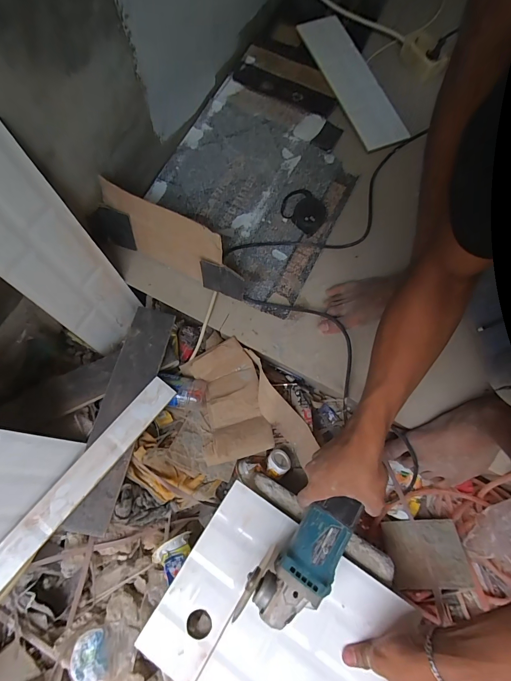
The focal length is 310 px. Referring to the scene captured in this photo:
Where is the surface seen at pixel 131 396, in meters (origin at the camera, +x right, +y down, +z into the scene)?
(-0.226, 0.101, 0.559)

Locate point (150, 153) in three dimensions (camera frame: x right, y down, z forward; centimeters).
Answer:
(-21.2, -37.4, 62.2)

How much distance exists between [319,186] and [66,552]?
33.10 inches

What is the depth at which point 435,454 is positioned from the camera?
1.775ft

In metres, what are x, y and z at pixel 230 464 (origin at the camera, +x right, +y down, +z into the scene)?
(-0.045, 0.224, 0.559)

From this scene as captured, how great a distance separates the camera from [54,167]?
0.433m

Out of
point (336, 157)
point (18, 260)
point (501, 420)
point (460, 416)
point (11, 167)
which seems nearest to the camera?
point (11, 167)

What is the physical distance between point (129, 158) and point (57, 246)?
0.238 metres

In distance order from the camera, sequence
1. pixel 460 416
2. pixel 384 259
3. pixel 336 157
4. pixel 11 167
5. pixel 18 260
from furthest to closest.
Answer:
pixel 336 157, pixel 384 259, pixel 460 416, pixel 18 260, pixel 11 167

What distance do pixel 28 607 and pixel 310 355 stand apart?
604 mm

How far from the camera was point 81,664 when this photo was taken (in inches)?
18.07

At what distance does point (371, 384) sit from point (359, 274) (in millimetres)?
301

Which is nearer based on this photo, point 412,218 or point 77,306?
point 77,306

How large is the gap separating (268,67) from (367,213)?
16.86 inches

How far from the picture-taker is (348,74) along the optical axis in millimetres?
783

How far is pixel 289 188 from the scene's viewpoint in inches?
27.11

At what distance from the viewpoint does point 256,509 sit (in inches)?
18.87

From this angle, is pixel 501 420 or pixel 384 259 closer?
pixel 501 420

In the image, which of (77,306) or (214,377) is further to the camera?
(214,377)

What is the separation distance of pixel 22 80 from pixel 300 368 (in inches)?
21.73

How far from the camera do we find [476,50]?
0.909 ft

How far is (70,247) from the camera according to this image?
477mm

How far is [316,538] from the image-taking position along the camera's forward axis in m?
0.403
